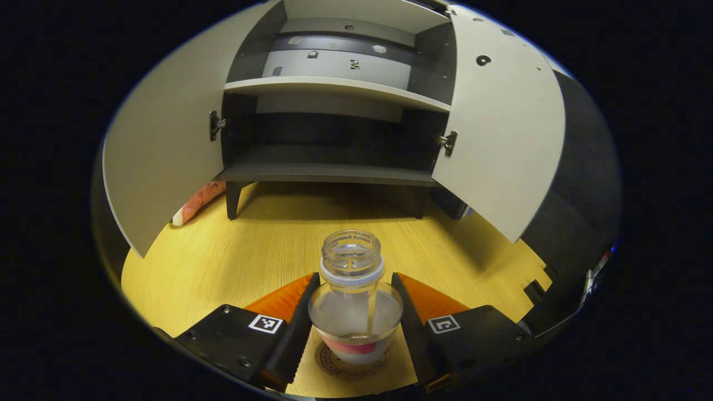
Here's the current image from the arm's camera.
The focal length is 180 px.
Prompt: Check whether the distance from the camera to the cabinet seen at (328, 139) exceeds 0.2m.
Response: yes

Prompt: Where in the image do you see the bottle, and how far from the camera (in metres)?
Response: (355, 303), 0.09m

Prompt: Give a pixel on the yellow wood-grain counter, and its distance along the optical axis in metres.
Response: (223, 262), 0.22m

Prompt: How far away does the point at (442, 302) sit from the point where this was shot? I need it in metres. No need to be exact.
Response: Maybe 0.09m.

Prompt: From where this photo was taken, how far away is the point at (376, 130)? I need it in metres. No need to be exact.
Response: Roughly 0.53m from the viewpoint.

